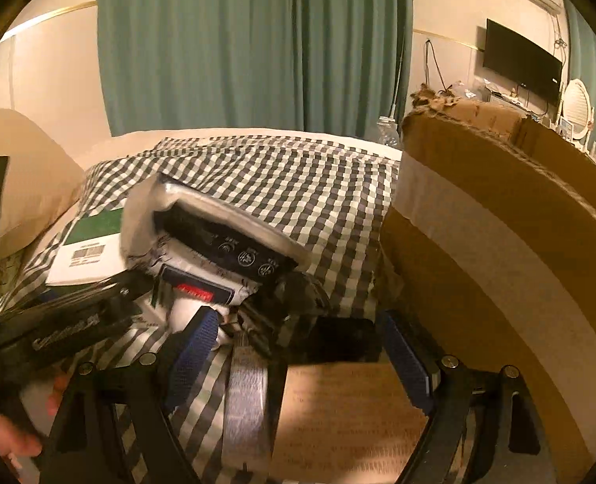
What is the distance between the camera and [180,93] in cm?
83.8

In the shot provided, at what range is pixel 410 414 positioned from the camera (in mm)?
94

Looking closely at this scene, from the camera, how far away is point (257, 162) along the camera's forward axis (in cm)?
34.2

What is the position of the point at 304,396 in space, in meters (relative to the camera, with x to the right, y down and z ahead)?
(0.003, 0.082, 0.111)

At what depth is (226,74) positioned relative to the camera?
102.1 centimetres

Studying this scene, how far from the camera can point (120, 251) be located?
0.420ft

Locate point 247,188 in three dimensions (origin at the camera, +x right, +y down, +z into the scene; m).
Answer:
(-0.066, -0.069, 0.306)

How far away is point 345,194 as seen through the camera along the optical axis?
28.0 cm

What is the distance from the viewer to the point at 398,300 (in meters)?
0.13

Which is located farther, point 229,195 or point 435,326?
point 229,195

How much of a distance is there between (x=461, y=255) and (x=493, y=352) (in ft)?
0.17

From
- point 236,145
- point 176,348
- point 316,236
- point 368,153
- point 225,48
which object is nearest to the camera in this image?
point 176,348

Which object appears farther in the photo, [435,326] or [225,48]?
[225,48]

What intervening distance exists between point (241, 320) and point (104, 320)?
86 millimetres

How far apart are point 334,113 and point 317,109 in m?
0.15

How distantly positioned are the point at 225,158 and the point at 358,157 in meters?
0.20

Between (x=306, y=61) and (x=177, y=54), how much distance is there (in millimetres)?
1248

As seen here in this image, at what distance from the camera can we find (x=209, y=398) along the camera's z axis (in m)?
0.13

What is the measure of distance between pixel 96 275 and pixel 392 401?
19.2 cm

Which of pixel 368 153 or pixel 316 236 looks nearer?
pixel 316 236

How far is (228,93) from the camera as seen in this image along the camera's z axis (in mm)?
1096

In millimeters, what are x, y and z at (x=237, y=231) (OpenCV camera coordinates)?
(-32, -5, 124)

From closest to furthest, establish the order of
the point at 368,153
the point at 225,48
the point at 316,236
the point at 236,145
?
the point at 316,236 < the point at 368,153 < the point at 236,145 < the point at 225,48
